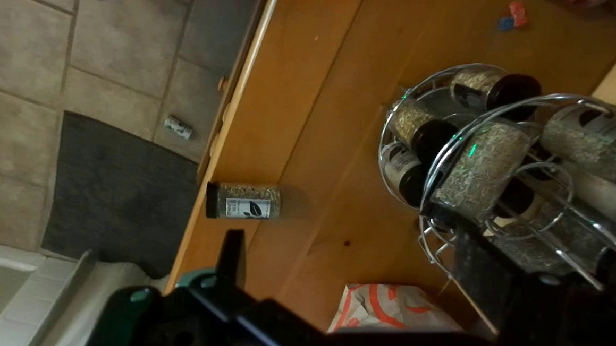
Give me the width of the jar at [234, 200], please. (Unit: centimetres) 4
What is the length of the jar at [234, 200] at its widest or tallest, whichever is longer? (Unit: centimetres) 9
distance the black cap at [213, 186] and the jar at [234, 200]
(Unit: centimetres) 3
